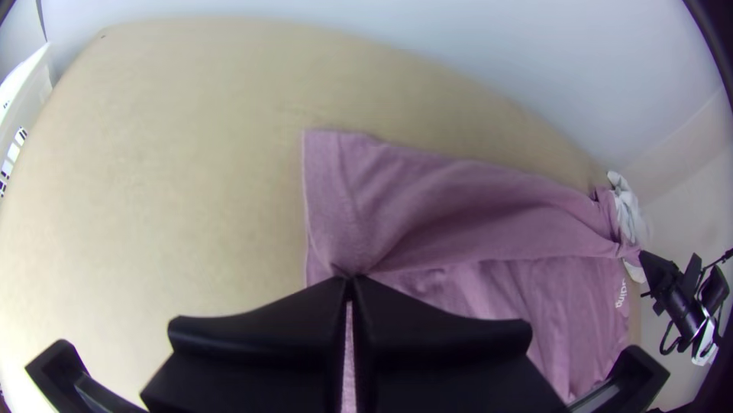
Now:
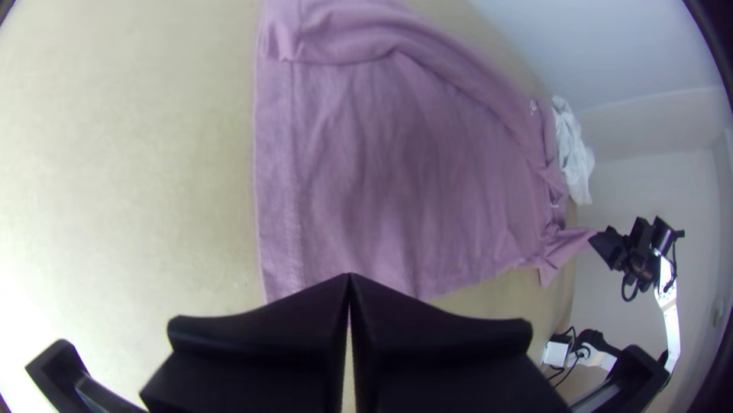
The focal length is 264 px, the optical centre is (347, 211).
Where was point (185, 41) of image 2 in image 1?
hidden
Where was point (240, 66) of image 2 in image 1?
hidden
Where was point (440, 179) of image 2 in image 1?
hidden
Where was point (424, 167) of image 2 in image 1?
hidden
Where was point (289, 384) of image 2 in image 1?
on the gripper
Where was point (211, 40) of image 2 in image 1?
hidden
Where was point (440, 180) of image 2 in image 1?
hidden
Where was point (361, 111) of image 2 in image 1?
hidden
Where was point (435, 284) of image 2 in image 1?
out of view
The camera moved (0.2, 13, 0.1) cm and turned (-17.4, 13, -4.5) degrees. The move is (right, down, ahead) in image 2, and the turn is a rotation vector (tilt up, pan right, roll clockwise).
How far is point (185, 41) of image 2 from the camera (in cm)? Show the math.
Same point in image 1: hidden, so can't triangulate
Depth by eye ≈ 11.2 cm
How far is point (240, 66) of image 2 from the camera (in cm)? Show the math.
Same point in image 1: hidden, so can't triangulate
Depth by eye ≈ 13.1 cm
